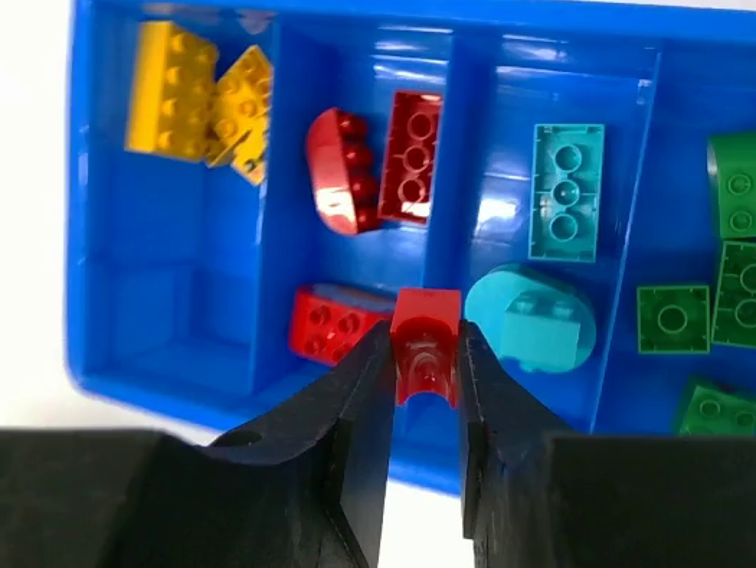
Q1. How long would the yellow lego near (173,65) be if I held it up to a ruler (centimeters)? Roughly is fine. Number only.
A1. 6

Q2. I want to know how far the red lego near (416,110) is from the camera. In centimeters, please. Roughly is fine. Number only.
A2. 28

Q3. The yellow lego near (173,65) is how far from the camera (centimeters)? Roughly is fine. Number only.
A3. 28

